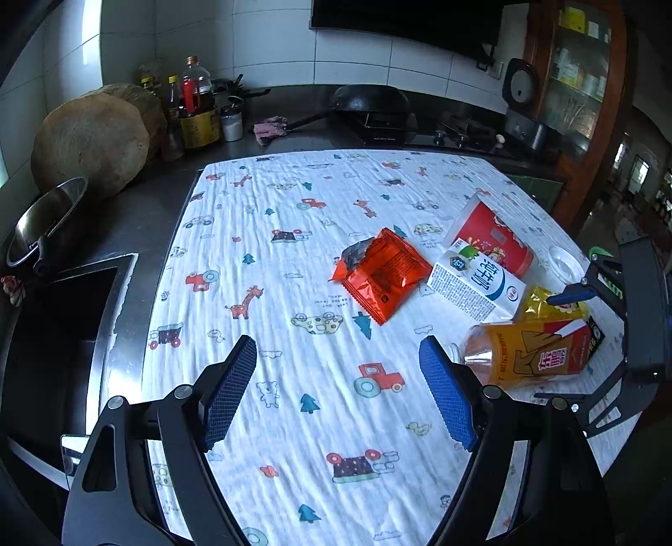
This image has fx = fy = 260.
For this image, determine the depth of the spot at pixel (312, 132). 708 mm.
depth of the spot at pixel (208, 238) 341 mm.
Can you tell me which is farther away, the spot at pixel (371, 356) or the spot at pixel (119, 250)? The spot at pixel (119, 250).
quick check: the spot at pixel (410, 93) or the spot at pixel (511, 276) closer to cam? The spot at pixel (511, 276).
